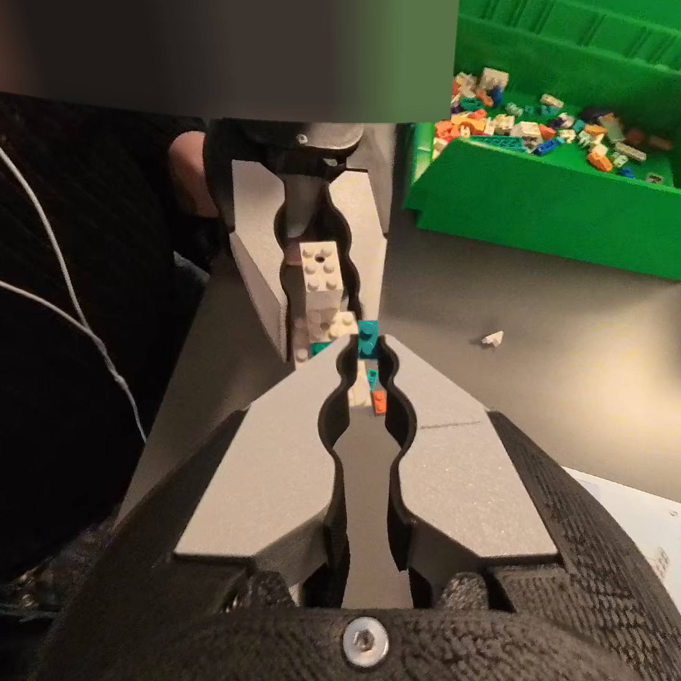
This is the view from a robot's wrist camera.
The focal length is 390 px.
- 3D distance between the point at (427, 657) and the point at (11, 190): 27.2cm.
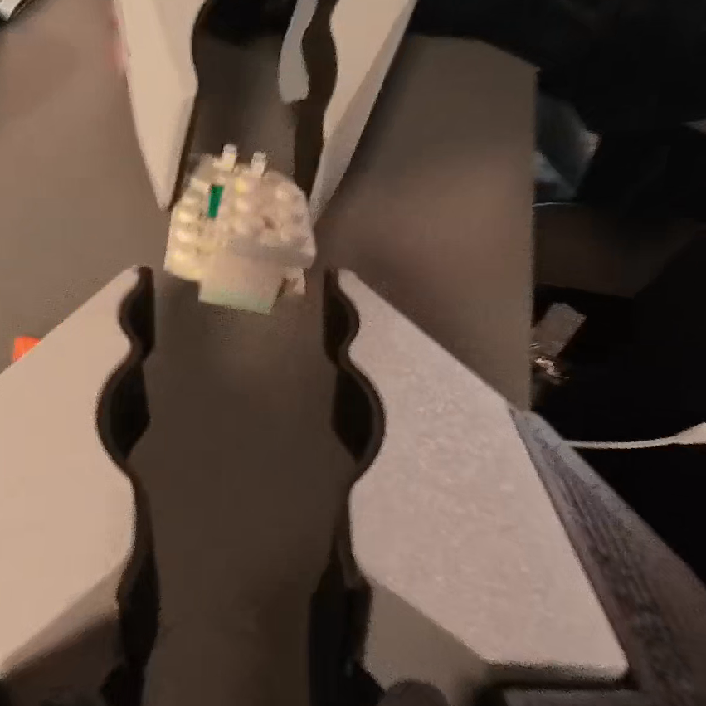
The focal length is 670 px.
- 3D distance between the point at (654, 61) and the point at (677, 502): 23.4cm.
